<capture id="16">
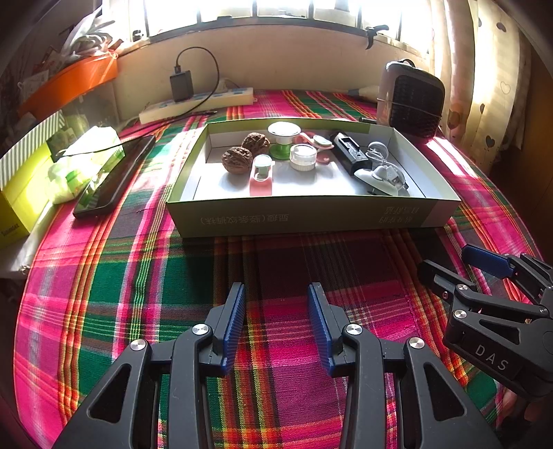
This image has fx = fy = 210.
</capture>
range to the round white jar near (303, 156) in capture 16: 19.7 cm.
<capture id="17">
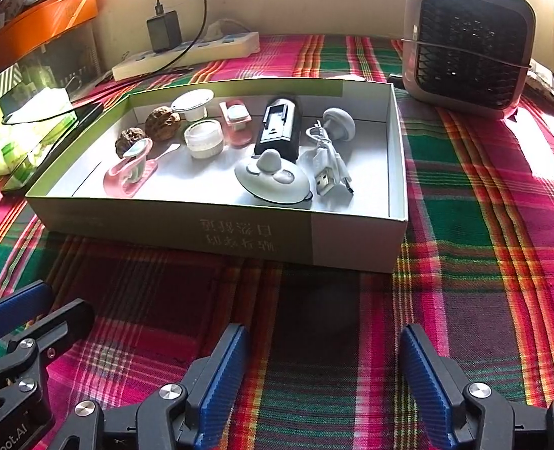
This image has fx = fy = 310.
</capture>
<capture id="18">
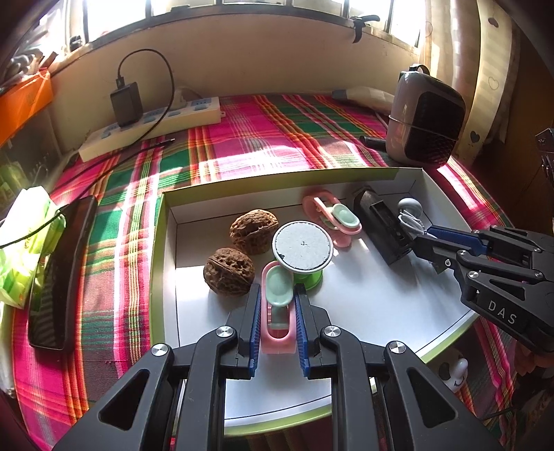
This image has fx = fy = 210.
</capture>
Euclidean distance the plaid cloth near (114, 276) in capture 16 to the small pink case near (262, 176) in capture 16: 14.8 cm.
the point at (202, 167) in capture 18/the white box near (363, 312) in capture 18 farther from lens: The point at (202, 167) in capture 18.
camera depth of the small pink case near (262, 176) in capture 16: 17.2 cm.
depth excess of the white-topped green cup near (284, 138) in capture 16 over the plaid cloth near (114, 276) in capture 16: 7.2 cm.
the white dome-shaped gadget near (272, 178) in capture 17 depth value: 15.9 cm.
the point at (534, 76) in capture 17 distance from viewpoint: 26.7 cm.
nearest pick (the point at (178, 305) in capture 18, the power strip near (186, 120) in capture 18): The point at (178, 305) in capture 18.
